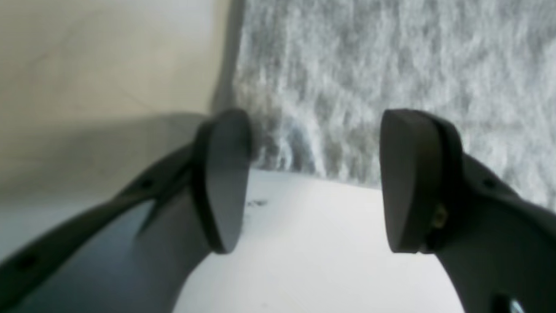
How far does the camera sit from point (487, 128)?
Approximately 11.6 cm.
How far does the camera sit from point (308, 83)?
Approximately 9.5 cm.
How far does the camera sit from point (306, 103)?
Approximately 9.4 cm.
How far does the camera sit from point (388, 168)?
Approximately 8.4 cm.
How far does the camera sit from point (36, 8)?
Approximately 7.8 cm.
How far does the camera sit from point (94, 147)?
Approximately 8.0 cm.
